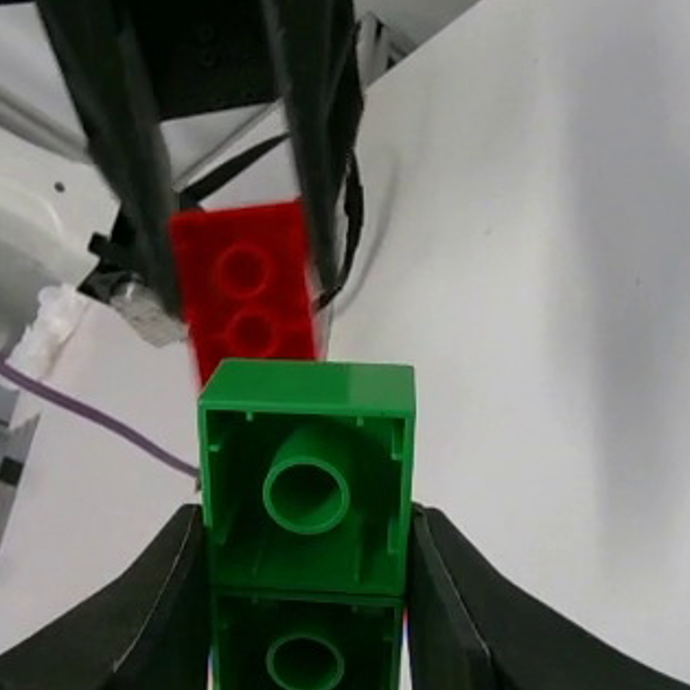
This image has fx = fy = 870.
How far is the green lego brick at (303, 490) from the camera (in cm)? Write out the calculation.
True size ≈ 3.5 cm
Endpoints: (299, 590), (309, 362)
Size in pixels = √((309 − 299)² + (590 − 362)²) = 228 px
Distance = focal length × true size / size in pixels = 870 × 3.5 / 228 = 13.4 cm
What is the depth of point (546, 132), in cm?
52.2
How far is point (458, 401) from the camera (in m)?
0.48
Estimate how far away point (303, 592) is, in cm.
13.1
